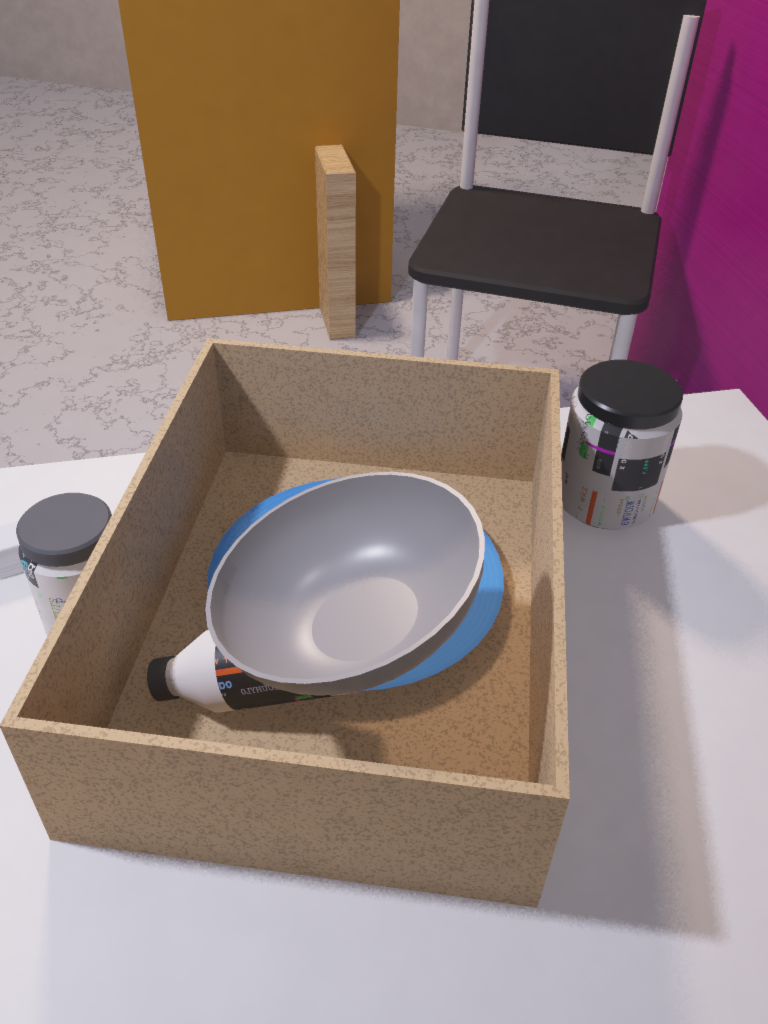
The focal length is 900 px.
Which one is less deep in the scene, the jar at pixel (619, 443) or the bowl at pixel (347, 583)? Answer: The bowl.
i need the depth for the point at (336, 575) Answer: 0.604 metres.
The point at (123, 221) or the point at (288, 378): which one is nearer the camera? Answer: The point at (288, 378).
